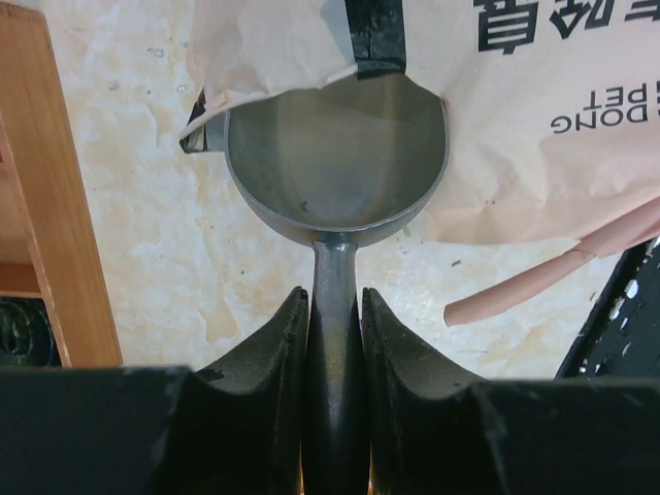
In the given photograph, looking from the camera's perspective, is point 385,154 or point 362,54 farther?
point 385,154

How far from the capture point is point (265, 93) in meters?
0.14

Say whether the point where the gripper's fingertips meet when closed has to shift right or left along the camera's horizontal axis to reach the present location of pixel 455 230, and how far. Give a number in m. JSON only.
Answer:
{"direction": "right", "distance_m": 0.053}

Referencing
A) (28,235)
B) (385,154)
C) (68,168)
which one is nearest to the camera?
(385,154)

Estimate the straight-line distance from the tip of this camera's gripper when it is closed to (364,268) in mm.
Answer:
125

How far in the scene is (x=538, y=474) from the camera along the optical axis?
0.03 meters

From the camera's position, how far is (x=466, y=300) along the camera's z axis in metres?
0.18

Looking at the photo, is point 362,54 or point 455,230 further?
point 455,230

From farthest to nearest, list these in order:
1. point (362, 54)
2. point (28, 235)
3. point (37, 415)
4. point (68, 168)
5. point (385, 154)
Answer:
point (68, 168), point (28, 235), point (385, 154), point (362, 54), point (37, 415)

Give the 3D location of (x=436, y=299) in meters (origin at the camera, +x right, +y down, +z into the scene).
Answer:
(0.069, 0.035, 0.273)

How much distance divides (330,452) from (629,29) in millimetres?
169

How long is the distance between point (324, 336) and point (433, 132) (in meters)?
0.09

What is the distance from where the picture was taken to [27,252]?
306 mm

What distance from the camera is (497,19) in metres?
0.13

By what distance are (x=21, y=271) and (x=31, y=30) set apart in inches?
6.56

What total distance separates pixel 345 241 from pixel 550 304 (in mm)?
193

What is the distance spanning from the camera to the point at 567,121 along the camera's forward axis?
156 mm

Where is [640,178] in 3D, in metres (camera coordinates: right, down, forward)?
(0.117, -0.027, 0.153)

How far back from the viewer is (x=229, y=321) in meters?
0.30

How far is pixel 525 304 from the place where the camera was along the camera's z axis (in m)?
0.27

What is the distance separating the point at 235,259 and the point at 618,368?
10.67 inches

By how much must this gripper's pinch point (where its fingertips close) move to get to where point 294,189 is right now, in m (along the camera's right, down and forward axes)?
(-0.018, -0.044, 0.019)

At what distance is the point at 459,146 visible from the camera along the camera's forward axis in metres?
0.16

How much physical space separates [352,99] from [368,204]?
1.93 inches

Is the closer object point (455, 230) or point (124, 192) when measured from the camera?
point (455, 230)

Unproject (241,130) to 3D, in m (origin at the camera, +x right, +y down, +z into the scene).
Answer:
(-0.036, -0.045, 0.154)

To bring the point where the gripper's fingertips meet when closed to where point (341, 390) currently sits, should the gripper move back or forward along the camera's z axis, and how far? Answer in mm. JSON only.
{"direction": "back", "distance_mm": 40}
